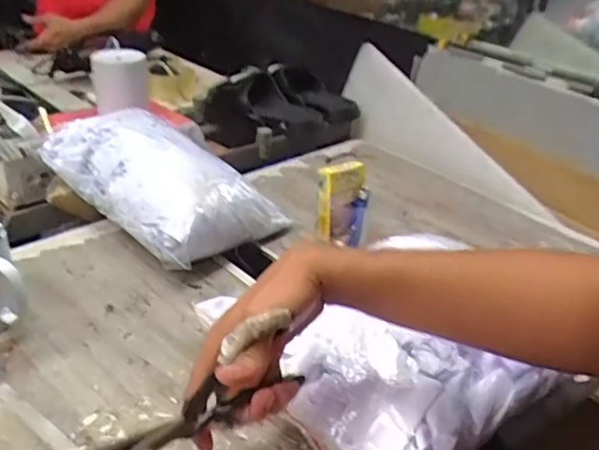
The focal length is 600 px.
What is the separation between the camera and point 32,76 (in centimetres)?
129.5

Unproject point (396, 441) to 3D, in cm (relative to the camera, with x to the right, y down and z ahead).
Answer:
(7.6, 16.8, 46.4)

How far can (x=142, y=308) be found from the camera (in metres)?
0.66

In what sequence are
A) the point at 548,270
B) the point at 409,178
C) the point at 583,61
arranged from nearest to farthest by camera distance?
1. the point at 548,270
2. the point at 409,178
3. the point at 583,61

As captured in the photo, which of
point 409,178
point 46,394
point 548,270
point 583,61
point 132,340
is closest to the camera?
point 548,270

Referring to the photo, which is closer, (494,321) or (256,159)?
(494,321)

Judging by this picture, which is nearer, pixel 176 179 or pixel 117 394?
pixel 117 394

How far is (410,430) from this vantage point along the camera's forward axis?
465 millimetres

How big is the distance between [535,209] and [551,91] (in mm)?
357

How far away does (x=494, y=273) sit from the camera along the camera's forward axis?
0.43 m

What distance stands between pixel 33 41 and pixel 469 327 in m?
1.36

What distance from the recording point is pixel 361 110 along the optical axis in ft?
3.89

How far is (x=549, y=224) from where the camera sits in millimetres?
901

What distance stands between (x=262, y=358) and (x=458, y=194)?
0.67 meters

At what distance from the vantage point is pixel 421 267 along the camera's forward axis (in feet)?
1.42

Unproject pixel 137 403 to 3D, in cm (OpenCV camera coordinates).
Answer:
(-14.9, 16.4, 54.9)

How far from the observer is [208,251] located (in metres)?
0.72

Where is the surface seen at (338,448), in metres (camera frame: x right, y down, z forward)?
(0.031, 0.180, 0.481)

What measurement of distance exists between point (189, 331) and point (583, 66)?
103.5 cm

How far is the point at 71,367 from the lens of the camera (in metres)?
0.58

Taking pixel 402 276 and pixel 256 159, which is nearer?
pixel 402 276

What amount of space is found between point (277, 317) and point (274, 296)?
0.03m

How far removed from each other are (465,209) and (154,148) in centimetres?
46.1
